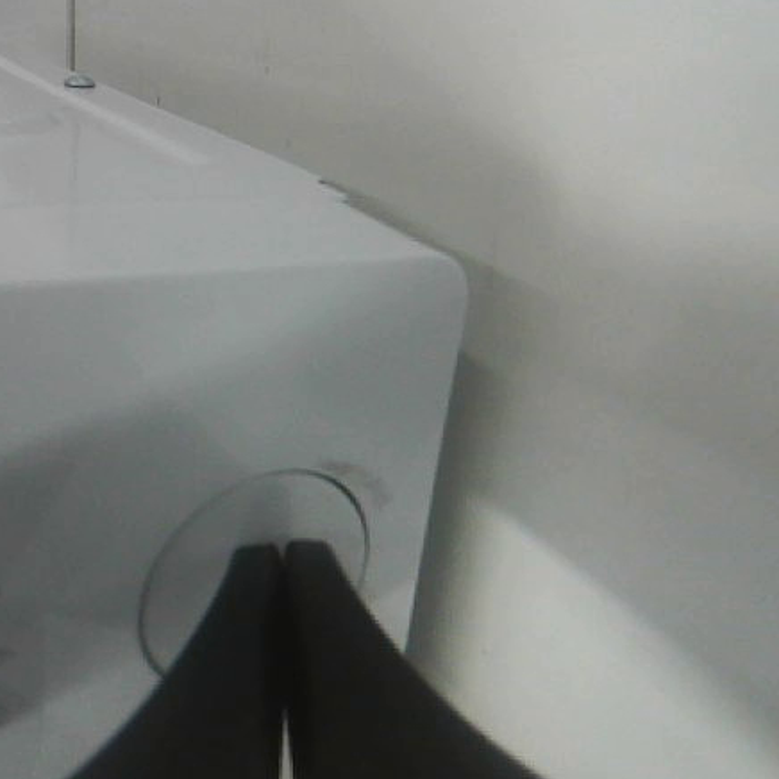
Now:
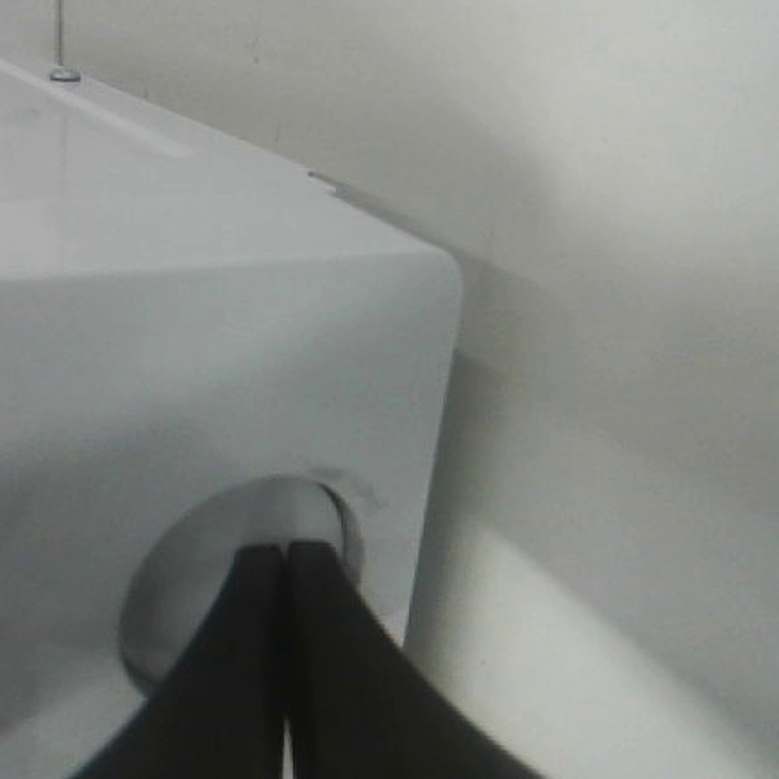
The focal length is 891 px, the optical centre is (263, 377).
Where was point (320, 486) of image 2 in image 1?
[328, 480]
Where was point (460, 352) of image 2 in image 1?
[464, 352]
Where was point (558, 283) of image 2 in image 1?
[558, 286]
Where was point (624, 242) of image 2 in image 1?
[621, 246]
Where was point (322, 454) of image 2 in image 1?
[332, 449]
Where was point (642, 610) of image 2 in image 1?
[639, 599]
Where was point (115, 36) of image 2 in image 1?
[129, 44]
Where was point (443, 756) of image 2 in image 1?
on the gripper
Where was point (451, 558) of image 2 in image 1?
[456, 552]
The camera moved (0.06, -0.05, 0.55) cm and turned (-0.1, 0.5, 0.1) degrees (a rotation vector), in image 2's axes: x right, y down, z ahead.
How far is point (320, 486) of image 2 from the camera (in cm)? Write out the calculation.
Match in image 1: (328, 480)
Lens distortion: small
Corrected for the turn = (328, 480) rotated by (0.1, -0.5, -0.1) degrees = (320, 478)
Shift in y = 478 - 486 = -8 px, too small to triangulate
Estimated depth: about 11.4 cm
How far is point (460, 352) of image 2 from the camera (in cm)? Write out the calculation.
Match in image 1: (464, 352)
Lens distortion: small
Corrected for the turn = (464, 352) rotated by (0.1, -0.5, -0.1) degrees = (456, 350)
Shift in x = 456 - 460 = -4 px, too small to triangulate
Estimated depth: about 14.4 cm
